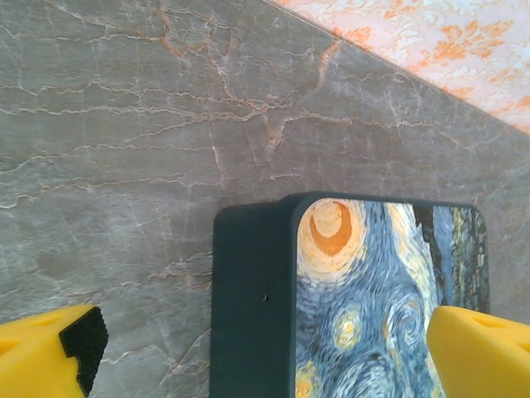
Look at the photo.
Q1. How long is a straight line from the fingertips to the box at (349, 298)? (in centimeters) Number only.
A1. 4.0

